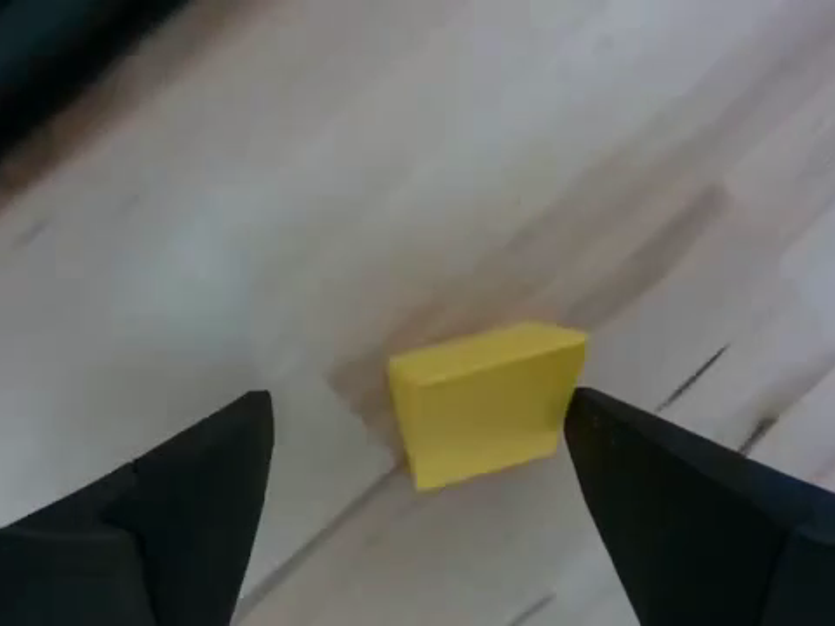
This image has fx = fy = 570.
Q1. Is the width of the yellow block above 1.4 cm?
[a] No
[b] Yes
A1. [b] Yes

